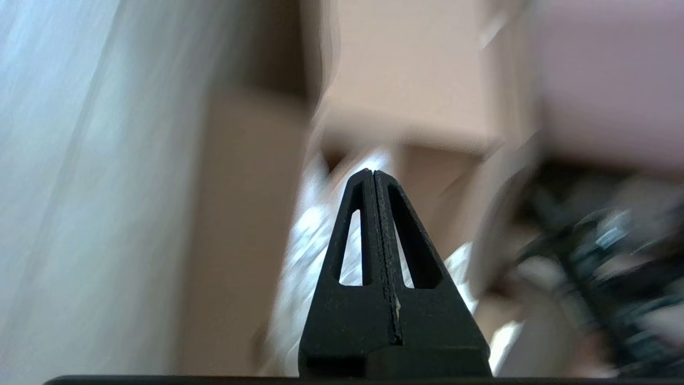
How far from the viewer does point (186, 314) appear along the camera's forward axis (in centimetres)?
29.6

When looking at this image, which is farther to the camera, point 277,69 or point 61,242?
point 277,69

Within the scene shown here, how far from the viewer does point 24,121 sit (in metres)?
0.185

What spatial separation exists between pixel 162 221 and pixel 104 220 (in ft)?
0.124

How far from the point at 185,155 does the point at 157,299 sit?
116 mm

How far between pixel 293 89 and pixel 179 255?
0.173 m

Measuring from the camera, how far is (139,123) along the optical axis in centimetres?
22.8

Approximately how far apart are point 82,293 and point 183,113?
13.9cm

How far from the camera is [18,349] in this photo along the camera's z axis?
0.701 feet

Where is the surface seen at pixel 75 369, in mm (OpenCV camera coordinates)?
(-185, 120, 241)

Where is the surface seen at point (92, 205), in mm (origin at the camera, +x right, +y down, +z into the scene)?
(-159, 5, 221)

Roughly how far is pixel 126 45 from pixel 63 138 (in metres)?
0.066

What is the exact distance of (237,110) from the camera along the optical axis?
0.855 feet

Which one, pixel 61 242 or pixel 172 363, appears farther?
pixel 172 363

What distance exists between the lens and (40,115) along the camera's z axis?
18.9 cm

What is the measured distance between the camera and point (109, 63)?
206 mm

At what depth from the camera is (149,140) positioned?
235 millimetres

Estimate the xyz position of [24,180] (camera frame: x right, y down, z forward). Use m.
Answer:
(-0.175, -0.009, 0.192)

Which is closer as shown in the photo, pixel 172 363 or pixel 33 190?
pixel 33 190

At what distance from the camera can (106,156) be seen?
21.9 centimetres

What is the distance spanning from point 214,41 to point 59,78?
0.099 metres
